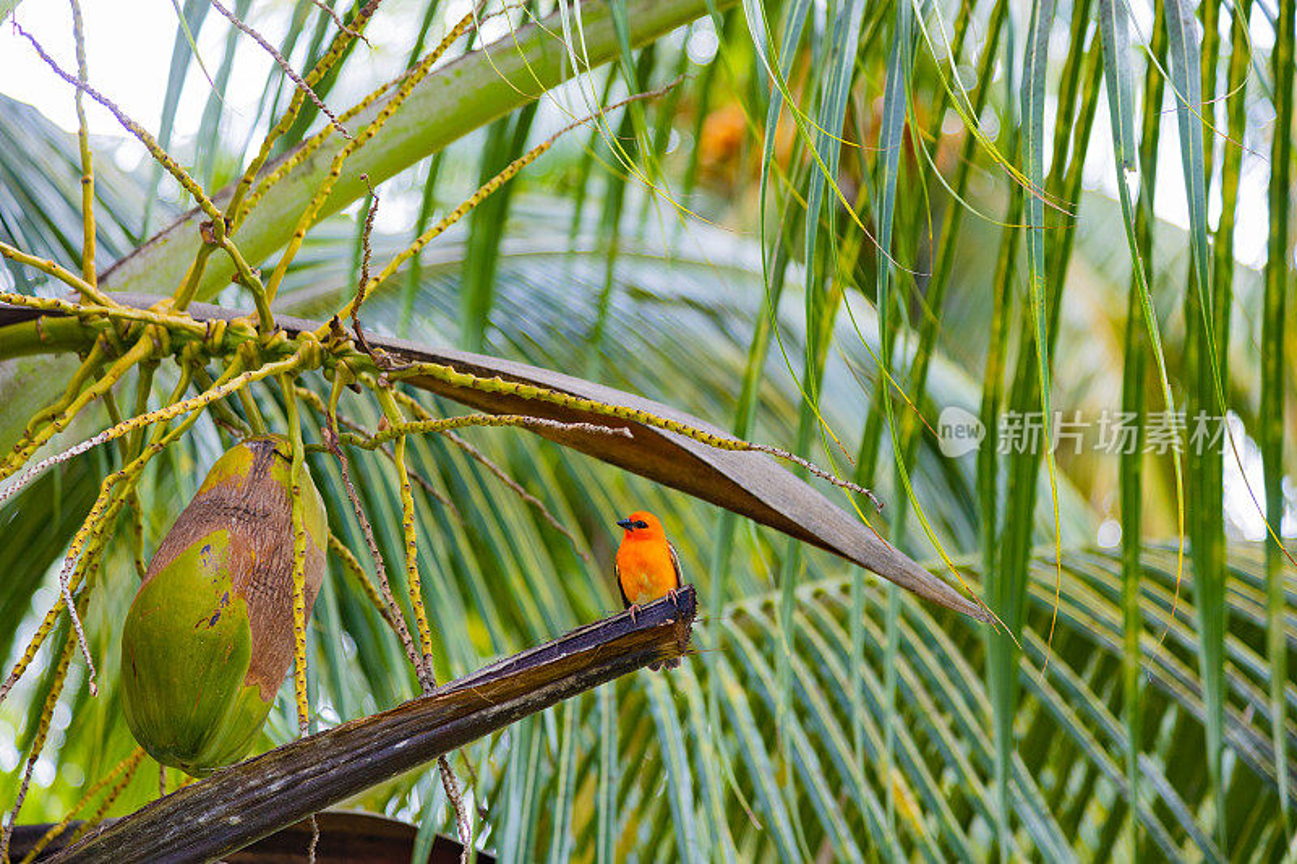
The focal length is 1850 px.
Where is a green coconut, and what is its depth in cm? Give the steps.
Pixel: (219, 611)
Endpoints: (171, 764), (274, 436)
Apparent size = sqrt((274 - 171)**2 + (764 - 436)**2) = 344 px
Real size ~ 24.0 cm
Distance = focal length * real size / apparent size = 1850 * 24.0 / 344 = 129.1 cm
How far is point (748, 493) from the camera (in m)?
1.304
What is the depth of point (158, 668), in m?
1.277
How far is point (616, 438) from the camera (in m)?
1.352
